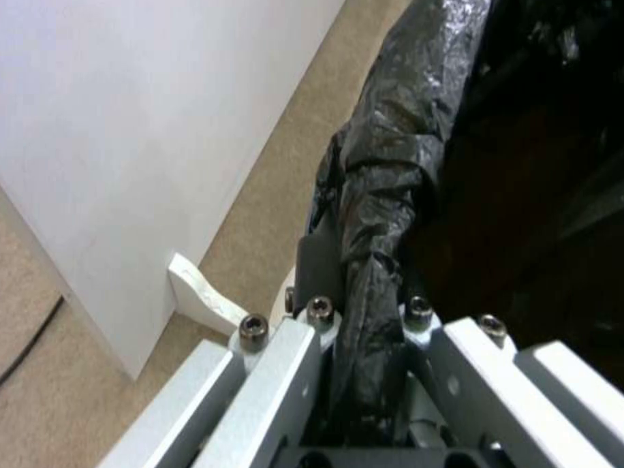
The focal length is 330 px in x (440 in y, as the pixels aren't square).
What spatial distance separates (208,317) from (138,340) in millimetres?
103

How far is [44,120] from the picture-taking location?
0.782 ft

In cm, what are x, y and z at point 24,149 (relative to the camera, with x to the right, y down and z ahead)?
(-19.9, -4.4, 23.2)

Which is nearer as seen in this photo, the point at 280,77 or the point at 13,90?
the point at 13,90

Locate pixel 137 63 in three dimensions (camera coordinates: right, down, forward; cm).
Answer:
(-16.0, -11.7, 30.6)

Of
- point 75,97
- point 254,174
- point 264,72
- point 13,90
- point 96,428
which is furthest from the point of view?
point 254,174

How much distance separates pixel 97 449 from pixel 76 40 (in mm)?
406

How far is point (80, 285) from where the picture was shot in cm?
32.2

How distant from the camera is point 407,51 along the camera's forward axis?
0.426 feet

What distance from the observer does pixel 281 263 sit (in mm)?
629

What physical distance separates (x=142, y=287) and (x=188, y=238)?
0.322 ft

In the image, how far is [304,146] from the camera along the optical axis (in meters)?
0.777

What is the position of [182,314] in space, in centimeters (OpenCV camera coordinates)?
(-21.1, 9.9, 55.0)

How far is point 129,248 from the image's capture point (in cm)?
37.8

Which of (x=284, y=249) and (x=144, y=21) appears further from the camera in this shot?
(x=284, y=249)

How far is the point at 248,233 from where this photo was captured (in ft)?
2.122

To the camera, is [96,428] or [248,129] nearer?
[96,428]

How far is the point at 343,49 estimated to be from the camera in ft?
3.229

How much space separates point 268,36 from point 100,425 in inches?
20.48

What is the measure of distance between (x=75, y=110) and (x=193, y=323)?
341 millimetres

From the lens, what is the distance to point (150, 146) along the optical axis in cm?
36.0

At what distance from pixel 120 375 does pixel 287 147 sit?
0.466m

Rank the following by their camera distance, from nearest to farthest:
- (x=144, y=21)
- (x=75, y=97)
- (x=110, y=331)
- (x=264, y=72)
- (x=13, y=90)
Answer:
(x=13, y=90), (x=75, y=97), (x=144, y=21), (x=110, y=331), (x=264, y=72)
